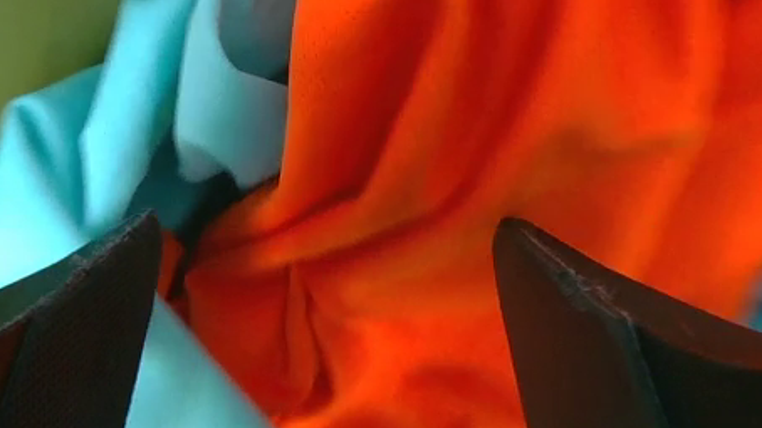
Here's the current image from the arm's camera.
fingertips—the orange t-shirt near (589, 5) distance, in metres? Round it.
0.07

